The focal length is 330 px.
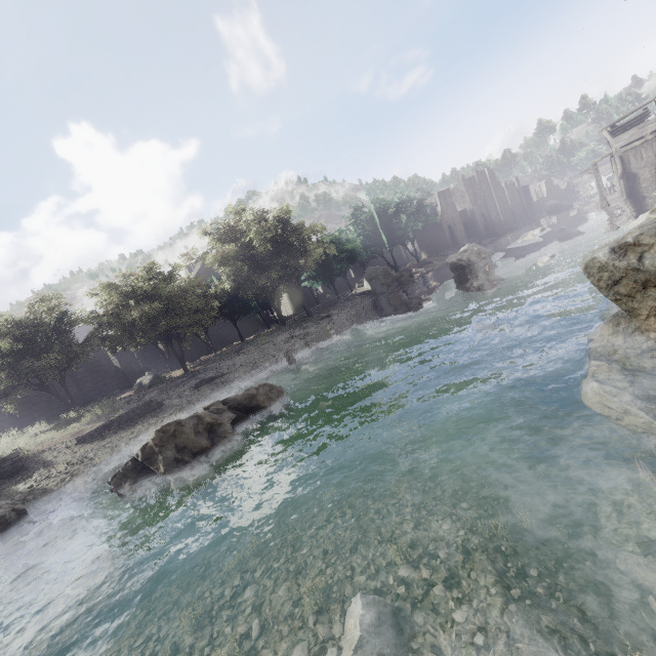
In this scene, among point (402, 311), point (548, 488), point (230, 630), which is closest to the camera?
point (230, 630)

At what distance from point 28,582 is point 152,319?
16.4m

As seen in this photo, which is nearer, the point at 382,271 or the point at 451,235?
the point at 382,271

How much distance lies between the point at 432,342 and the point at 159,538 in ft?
44.2

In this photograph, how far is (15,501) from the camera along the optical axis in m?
11.8

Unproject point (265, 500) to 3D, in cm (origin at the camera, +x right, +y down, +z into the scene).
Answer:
(-158, 439, 834)

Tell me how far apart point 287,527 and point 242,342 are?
26.9 metres

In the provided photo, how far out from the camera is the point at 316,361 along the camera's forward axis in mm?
20062

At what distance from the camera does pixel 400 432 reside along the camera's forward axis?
9.29m

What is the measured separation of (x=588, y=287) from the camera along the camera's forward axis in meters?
16.2

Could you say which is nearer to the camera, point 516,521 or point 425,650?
point 425,650

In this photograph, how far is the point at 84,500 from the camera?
1186 cm

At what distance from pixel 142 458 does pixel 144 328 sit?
1573 centimetres

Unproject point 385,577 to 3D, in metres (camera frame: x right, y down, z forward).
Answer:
(0.86, 3.72, 4.89)

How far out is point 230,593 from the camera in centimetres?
582

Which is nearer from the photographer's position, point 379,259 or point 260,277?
point 260,277

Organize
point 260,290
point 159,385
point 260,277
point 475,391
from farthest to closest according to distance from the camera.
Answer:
point 260,290 → point 260,277 → point 159,385 → point 475,391

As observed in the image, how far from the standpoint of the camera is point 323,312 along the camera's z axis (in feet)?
114

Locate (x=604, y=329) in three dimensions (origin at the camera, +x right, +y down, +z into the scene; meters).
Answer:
(6.26, 0.03, 7.44)

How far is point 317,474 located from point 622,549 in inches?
235

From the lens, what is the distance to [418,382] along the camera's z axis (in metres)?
12.4

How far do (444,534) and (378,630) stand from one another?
182cm

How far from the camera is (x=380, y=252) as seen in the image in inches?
1853
